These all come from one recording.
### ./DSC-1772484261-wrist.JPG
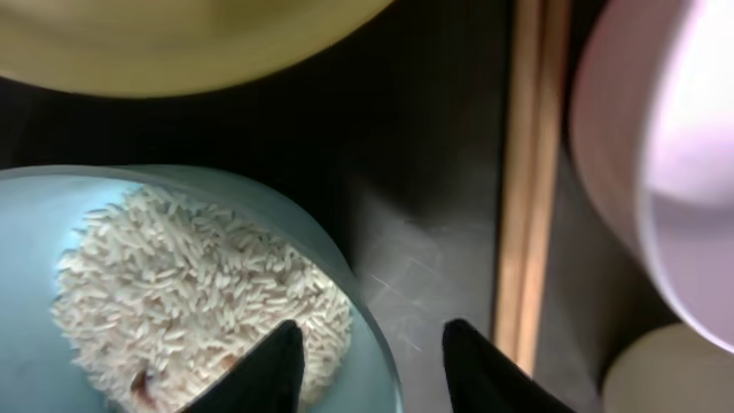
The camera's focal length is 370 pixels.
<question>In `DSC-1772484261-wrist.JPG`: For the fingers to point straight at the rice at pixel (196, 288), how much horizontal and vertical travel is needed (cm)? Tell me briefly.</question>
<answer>Roughly 5.1 cm left and 0.2 cm up.</answer>
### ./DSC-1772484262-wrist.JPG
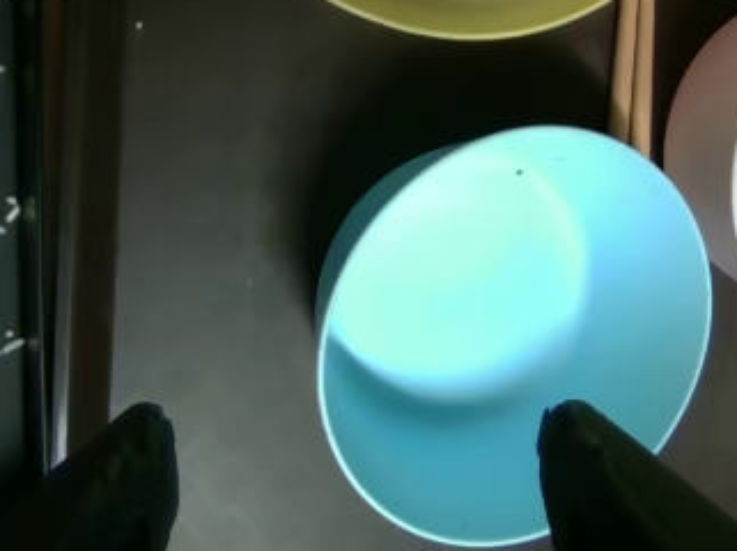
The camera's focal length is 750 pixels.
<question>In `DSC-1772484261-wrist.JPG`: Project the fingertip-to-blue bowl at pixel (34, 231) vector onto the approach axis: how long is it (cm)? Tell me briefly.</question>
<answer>1.7 cm ahead.</answer>
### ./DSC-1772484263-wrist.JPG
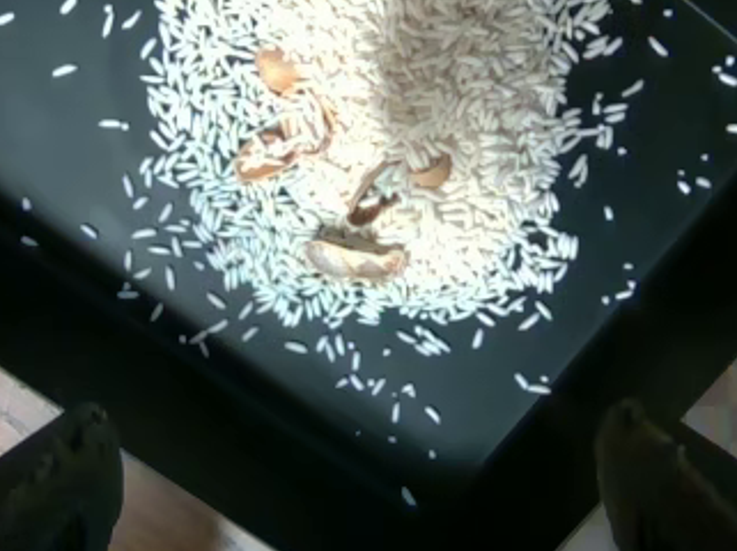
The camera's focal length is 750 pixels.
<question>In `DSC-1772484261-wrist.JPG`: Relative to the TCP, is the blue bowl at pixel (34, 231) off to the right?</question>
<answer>nope</answer>
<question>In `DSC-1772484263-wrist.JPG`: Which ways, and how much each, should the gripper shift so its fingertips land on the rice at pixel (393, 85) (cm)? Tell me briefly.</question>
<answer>About 1.2 cm right, 0.6 cm up and 12.1 cm forward.</answer>
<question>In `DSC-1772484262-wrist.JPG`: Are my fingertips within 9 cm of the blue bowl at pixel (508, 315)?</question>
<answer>nope</answer>
